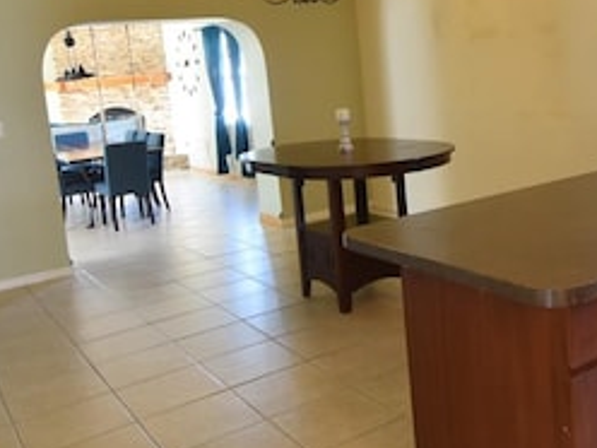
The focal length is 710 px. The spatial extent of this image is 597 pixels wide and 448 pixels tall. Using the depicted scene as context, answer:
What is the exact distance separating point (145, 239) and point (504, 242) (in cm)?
531

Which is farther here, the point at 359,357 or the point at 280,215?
the point at 280,215

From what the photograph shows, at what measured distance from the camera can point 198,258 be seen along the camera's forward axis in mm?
5777

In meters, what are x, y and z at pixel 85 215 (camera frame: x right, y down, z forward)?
(-2.20, -0.15, 8.41)

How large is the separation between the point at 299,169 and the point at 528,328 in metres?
2.50

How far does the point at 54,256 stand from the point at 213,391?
8.86 ft

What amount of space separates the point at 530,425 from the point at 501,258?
375 mm

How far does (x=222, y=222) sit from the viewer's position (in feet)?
23.4

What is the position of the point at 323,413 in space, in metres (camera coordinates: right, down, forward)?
(0.13, 0.74, 2.99)

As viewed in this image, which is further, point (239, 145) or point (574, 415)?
point (239, 145)

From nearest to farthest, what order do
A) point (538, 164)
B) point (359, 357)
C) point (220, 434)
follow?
point (220, 434) → point (359, 357) → point (538, 164)

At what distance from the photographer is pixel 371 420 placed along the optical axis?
9.40ft

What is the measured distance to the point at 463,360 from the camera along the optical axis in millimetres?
1765

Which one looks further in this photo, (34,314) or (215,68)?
(215,68)

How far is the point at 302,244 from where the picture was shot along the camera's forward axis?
14.7 ft

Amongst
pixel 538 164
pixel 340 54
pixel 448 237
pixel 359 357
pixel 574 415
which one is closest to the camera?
pixel 574 415

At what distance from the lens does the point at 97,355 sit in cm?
398

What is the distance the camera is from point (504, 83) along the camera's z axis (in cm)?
475

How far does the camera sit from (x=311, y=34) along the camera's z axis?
20.4 ft

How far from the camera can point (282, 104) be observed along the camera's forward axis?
6.21m

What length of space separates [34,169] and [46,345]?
1697 millimetres

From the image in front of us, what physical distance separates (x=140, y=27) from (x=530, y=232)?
33.5ft

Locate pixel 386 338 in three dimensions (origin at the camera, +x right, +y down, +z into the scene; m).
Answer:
(0.46, 0.57, 3.67)
